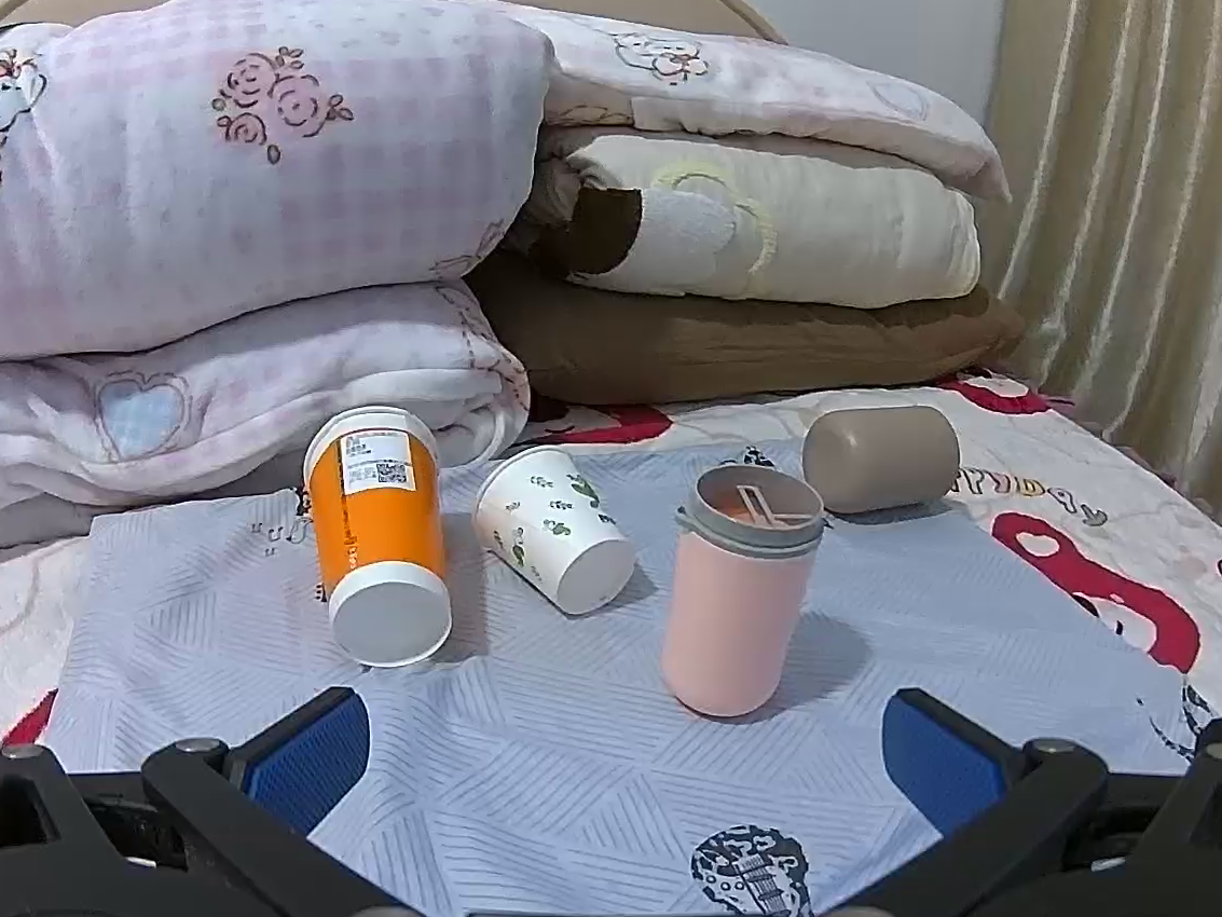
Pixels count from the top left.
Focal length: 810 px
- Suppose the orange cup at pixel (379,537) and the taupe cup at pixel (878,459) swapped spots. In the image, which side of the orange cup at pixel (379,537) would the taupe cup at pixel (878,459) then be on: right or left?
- Left
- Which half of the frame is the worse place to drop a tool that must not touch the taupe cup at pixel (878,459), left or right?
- Right
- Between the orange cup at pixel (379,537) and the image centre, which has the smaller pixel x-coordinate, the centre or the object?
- The object
